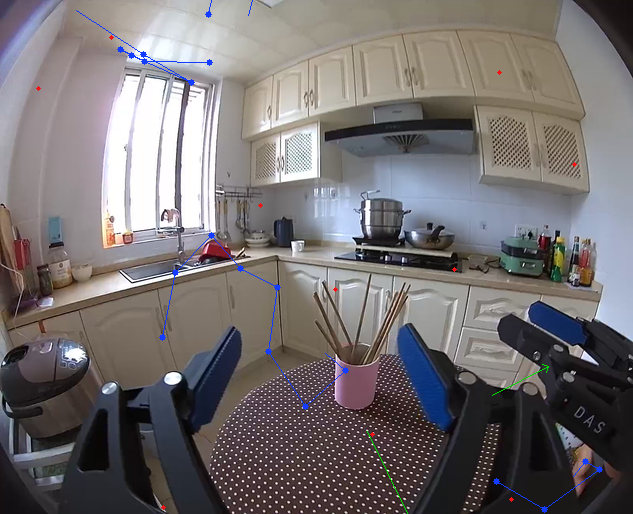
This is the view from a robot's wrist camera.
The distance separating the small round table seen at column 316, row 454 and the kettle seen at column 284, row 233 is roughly 1.83 metres.
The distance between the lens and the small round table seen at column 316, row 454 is 0.30 metres.
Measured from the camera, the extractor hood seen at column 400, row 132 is 1.15 metres away.
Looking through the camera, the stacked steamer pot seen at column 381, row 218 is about 1.44 metres away.
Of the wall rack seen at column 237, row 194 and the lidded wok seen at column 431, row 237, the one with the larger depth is the wall rack.
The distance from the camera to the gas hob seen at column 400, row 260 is 1.34 metres.
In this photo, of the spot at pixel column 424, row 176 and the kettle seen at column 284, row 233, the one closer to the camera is the spot at pixel column 424, row 176.
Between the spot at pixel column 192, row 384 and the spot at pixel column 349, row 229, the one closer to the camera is the spot at pixel column 192, row 384.
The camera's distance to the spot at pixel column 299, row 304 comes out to 1.65 metres.
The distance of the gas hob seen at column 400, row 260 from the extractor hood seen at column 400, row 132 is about 0.73 metres.
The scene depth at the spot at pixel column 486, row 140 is 1.01 metres.
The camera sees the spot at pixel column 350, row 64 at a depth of 1.24 metres.
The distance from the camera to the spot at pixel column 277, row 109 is 1.67 metres.
